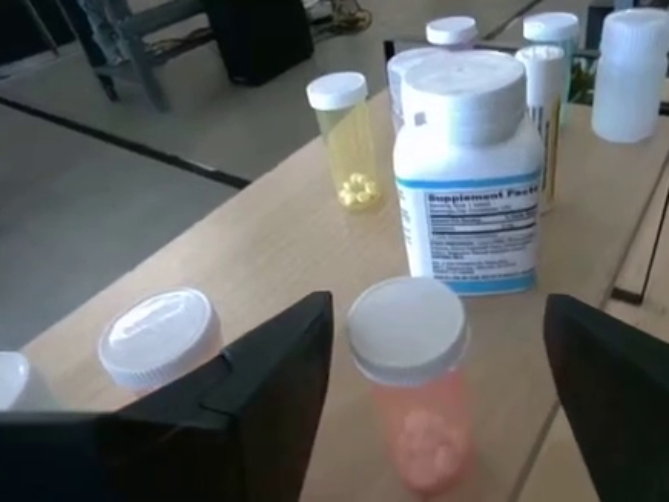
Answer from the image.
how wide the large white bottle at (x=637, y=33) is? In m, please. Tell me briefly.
The true width of the large white bottle at (x=637, y=33) is 0.032 metres.

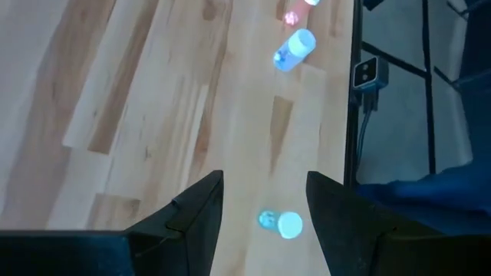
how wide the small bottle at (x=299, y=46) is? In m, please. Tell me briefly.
The true width of the small bottle at (x=299, y=46) is 0.032 metres.

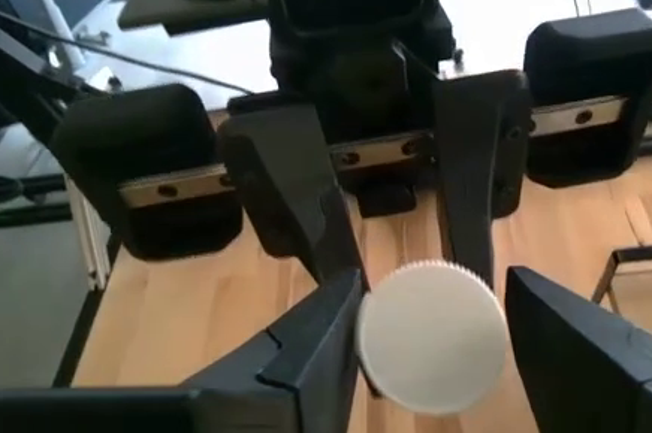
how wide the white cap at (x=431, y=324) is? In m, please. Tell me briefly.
The true width of the white cap at (x=431, y=324) is 0.027 metres.

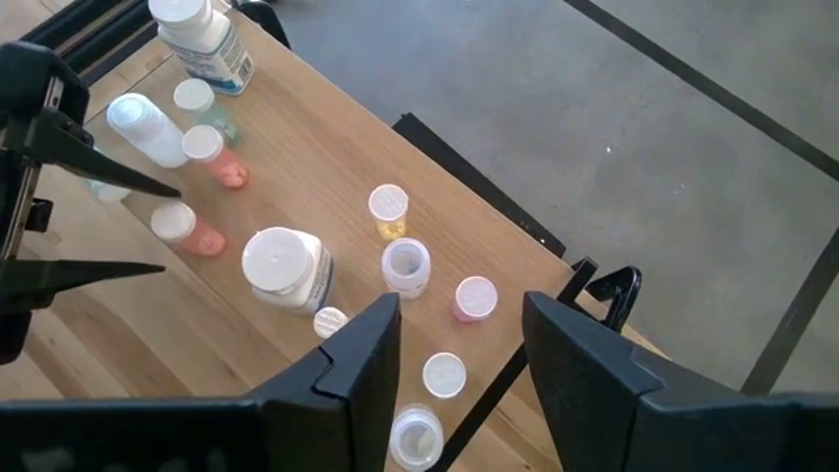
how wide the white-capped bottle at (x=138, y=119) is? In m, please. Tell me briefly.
The true width of the white-capped bottle at (x=138, y=119) is 0.033 metres.

